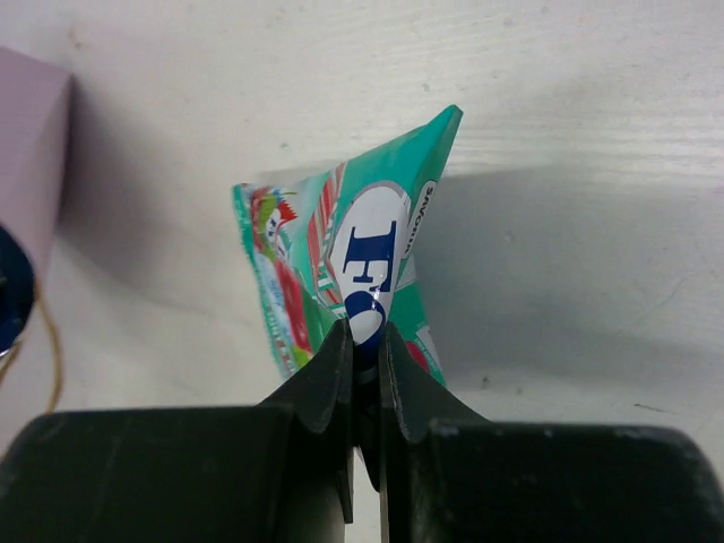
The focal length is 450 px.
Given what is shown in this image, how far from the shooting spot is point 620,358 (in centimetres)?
16.7

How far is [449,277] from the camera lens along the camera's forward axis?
0.655ft

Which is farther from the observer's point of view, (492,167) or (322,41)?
(322,41)

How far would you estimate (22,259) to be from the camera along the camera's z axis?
25.2cm

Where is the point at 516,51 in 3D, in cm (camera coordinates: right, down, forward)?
(5.7, -8.8, 17.2)

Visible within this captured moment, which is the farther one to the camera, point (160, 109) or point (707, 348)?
point (160, 109)

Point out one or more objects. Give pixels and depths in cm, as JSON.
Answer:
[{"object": "teal-green packet", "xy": [341, 255], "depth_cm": 13.3}]

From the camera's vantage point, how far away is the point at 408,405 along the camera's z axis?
0.080 meters

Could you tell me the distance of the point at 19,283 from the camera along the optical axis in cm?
25.9

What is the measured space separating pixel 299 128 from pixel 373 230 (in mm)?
132

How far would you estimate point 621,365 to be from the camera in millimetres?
167

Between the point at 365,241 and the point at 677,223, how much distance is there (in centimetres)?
11.0

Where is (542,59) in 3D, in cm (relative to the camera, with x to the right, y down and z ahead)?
(6.5, -8.3, 16.7)

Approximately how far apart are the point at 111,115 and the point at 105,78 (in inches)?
1.07

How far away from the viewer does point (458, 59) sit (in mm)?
184

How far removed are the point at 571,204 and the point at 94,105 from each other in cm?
34.9

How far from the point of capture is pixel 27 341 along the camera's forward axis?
467 millimetres

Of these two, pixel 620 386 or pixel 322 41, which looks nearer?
pixel 620 386
